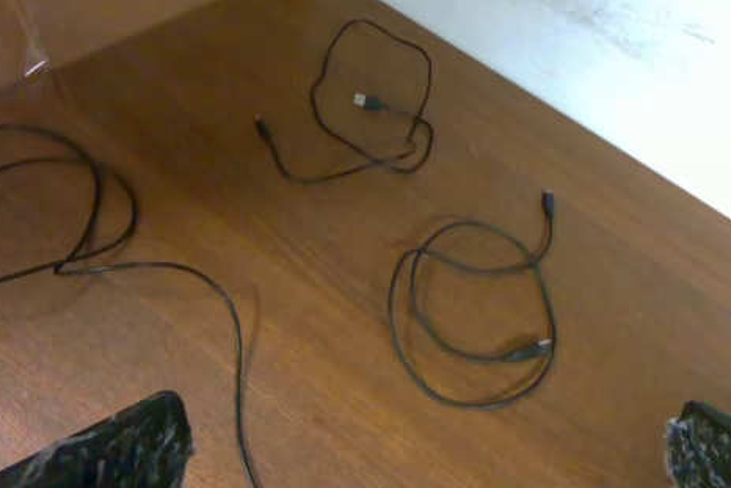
**camera to the small plug near (x=532, y=350) distance pls**
47 centimeters

**How far to the side of the end effector does the small plug near (x=532, y=350) lie?**
8 centimeters to the right

